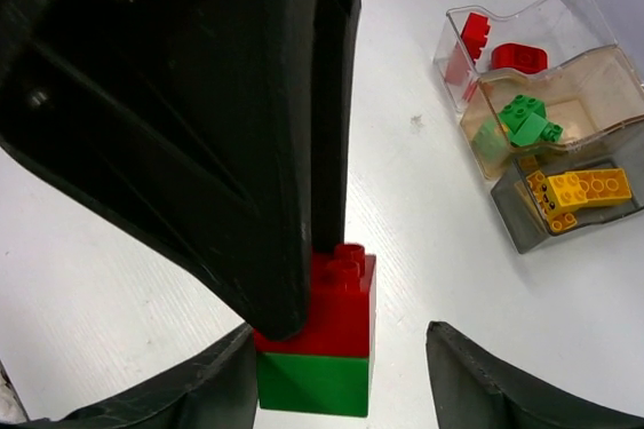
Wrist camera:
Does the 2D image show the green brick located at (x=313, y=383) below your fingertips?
Yes.
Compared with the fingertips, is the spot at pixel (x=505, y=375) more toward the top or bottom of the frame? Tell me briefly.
The spot at pixel (x=505, y=375) is closer to the bottom edge than the fingertips.
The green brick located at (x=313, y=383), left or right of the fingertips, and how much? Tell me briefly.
0.008 meters to the left or so.
